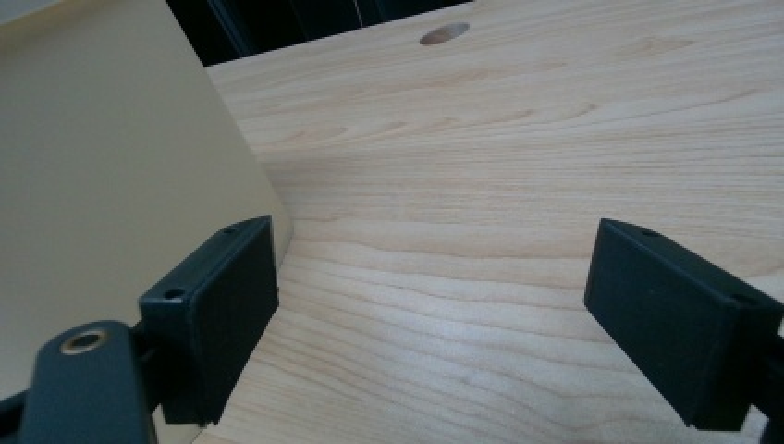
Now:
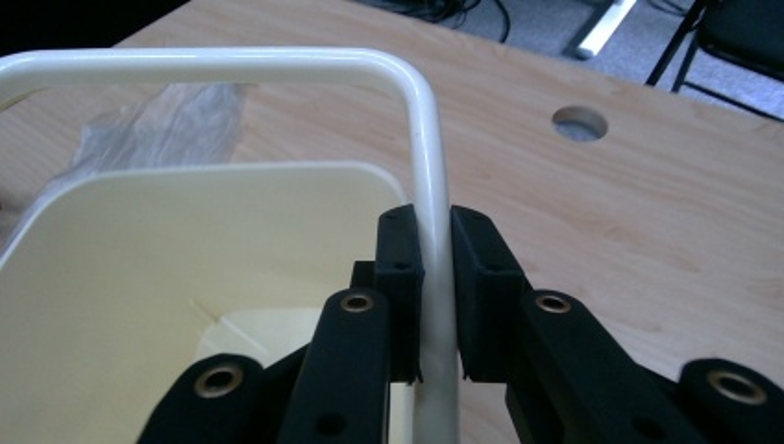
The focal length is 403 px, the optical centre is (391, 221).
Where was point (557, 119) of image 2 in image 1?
[424, 39]
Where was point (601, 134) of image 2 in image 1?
[464, 31]
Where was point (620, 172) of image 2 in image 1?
[483, 42]
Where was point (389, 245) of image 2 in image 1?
on the gripper
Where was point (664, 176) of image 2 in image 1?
[525, 28]
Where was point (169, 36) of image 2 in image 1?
hidden
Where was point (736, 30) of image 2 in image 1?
out of view
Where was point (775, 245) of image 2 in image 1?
[639, 21]
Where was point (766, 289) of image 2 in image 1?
[637, 48]
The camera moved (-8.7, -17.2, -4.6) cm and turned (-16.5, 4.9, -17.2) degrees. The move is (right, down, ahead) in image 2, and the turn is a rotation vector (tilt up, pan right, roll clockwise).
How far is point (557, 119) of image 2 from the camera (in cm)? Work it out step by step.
Same point in image 1: (424, 39)
Lens distortion: small
With the camera's turn undone = (424, 39) rotated by (16.5, -4.9, 17.2) degrees = (474, -104)
Disparity in y = -104 - 119 = -223 px
Pixels from centre = -104 - 221 = -325 px
Depth = (focal length × move down - pixels from centre × move ahead) / disparity = (403 × (-17.2) - (-325) × (-4.6)) / (-223) = (-6931.6 - 1495) / (-223) = -8426.6 / (-223) = 37.8 cm
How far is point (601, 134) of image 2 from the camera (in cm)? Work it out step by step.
Same point in image 1: (464, 31)
Lens distortion: small
With the camera's turn undone = (464, 31) rotated by (16.5, -4.9, 17.2) degrees = (521, -97)
Disparity in y = -97 - 134 = -231 px
Pixels from centre = -97 - 221 = -318 px
Depth = (focal length × move down - pixels from centre × move ahead) / disparity = (403 × (-17.2) - (-318) × (-4.6)) / (-231) = (-6931.6 - 1462.8) / (-231) = -8394.4 / (-231) = 36.3 cm
